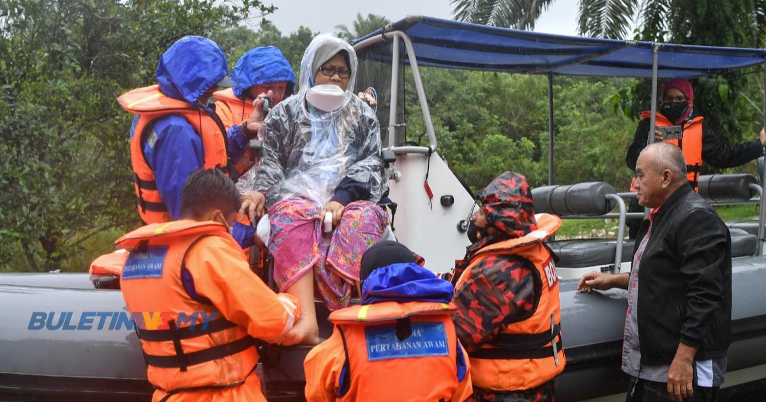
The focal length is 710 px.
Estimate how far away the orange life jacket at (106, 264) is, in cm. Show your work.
Endpoints: (88, 272), (129, 252)
Actual size ~ 19.2 cm
Apparent size = sqrt((129 - 88)**2 + (272 - 252)**2) = 46 px
Distance from the camera = focal length * actual size / apparent size = 710 * 19.2 / 46 = 296.3 cm
